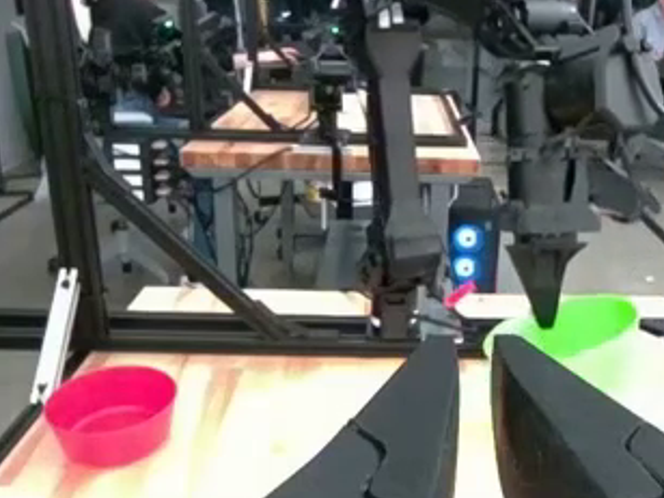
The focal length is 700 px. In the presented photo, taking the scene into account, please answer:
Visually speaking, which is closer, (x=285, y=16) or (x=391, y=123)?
(x=391, y=123)

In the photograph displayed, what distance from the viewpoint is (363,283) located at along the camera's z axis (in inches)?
33.58

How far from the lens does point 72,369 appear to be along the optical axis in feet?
2.779

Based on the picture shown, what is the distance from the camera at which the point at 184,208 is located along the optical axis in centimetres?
210.5

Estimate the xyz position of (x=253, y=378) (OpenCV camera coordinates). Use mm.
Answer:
(-87, 147, 813)

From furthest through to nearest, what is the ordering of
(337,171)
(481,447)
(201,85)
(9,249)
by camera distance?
(9,249) → (201,85) → (337,171) → (481,447)

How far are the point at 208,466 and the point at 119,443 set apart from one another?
8.2 centimetres

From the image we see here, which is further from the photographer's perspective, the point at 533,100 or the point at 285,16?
the point at 285,16

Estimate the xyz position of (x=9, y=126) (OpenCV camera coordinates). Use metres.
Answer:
(-1.796, -0.692, 4.213)

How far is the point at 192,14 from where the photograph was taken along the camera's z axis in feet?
7.195

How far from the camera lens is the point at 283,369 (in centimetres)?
83.2

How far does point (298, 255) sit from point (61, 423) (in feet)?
8.319

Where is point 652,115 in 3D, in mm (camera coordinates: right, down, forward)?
(244, -102, 508)

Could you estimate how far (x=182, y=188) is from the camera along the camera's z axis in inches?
80.49

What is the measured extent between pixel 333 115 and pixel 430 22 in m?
1.205

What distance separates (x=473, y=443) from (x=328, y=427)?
0.148 metres

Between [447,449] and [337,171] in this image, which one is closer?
[447,449]

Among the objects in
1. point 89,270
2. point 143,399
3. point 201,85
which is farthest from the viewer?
point 201,85

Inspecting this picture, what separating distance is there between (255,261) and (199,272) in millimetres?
2301

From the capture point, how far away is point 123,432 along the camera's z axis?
66.3 cm

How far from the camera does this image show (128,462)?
2.225 ft

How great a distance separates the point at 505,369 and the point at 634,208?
20.78 inches

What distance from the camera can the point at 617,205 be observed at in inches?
22.07
